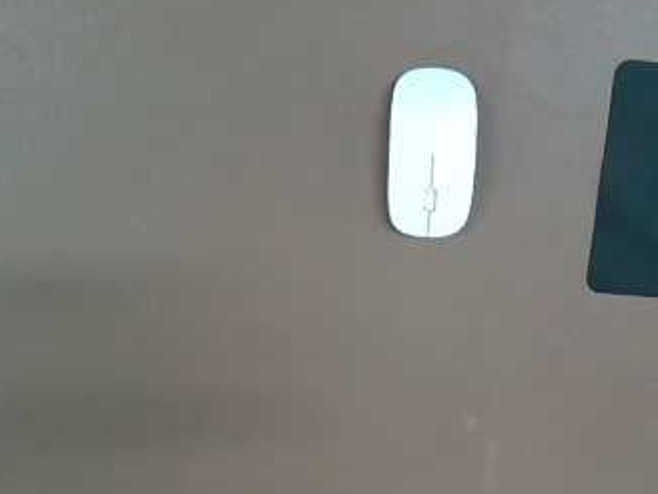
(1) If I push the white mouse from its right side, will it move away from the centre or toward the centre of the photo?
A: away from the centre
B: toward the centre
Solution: B
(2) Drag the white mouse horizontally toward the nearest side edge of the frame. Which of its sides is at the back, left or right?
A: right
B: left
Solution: B
